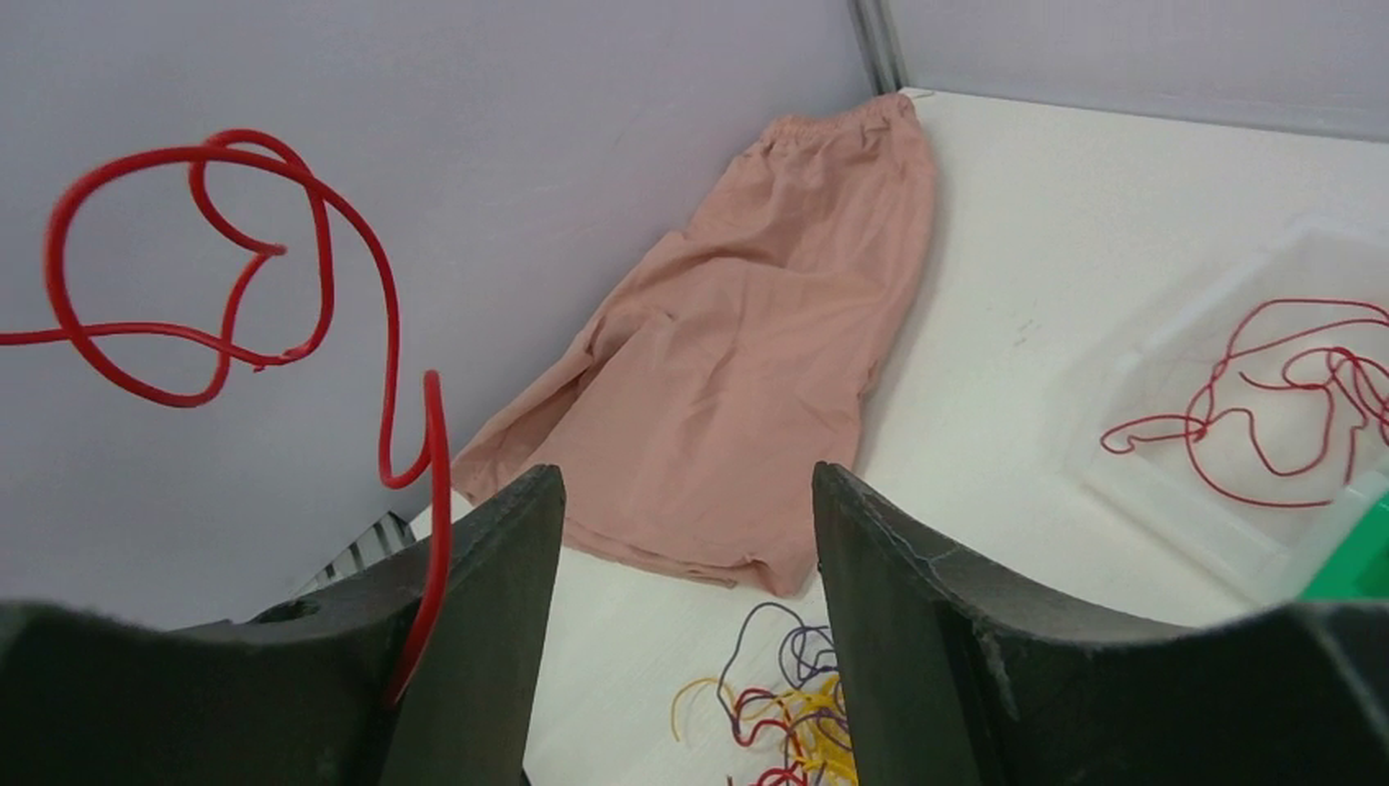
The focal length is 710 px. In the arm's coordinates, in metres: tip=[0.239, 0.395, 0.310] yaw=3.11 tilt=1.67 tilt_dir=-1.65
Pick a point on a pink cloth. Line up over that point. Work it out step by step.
Pink cloth: pixel (696, 400)
Spot straight below the gripper: below the image
Gap right in the image: about -0.121 m
Gap up in the image: about 0.319 m
Image right, in the arm's axes = (cos(yaw), sin(yaw)) = (cos(3.11), sin(3.11)) = (-1.000, 0.032)
Image up, in the arm's axes = (-sin(yaw), cos(yaw)) = (-0.032, -1.000)
Move = gap right * image right + gap up * image up = -0.121 * (-1.000, 0.032) + 0.319 * (-0.032, -1.000) = (0.111, -0.323) m
New position = tip + move = (0.239, 0.395) + (0.111, -0.323) = (0.350, 0.072) m
Distance to move = sqrt(0.111^2 + (-0.323)^2) = 0.342 m
Lined up to begin with (within 0.02 m)? 0.342 >= 0.02, so no
